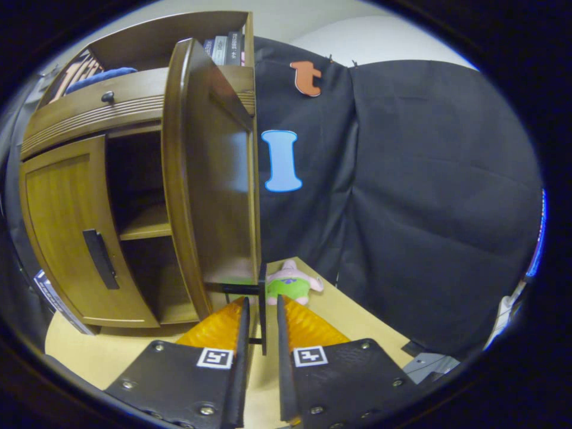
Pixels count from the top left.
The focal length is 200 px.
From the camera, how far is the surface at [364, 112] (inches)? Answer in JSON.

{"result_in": 34.2}

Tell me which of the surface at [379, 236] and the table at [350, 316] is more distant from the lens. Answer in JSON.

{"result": "surface at [379, 236]"}

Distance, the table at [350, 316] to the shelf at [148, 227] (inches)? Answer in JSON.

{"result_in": 23.2}

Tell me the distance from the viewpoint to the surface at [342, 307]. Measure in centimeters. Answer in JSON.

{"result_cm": 52.2}

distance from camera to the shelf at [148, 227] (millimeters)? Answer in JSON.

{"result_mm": 311}

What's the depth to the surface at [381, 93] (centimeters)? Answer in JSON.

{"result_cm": 75.8}

